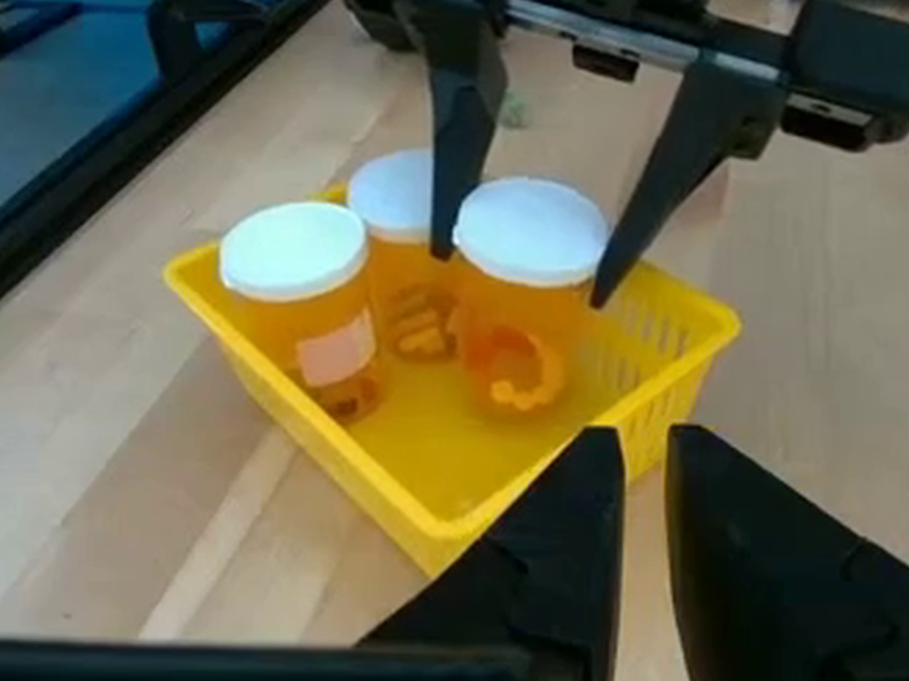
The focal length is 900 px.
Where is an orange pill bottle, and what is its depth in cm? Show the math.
Location: (390, 187)
Edge pixels: (386, 157), (421, 360)
Apparent size = √((421 − 386)² + (360 − 157)²) = 206 px
Actual size ≈ 7.4 cm
Distance from the camera = focal length × actual size / apparent size = 900 × 7.4 / 206 = 32.3 cm
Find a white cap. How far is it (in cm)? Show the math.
Location: (532, 232)
Edge pixels: (458, 214), (601, 249)
Apparent size = √((601 − 458)² + (249 − 214)²) = 147 px
Actual size ≈ 4.5 cm
Distance from the camera = focal length × actual size / apparent size = 900 × 4.5 / 147 = 27.6 cm
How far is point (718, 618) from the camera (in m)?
0.08
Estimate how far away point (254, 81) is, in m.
0.53
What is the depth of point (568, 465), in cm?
9.2
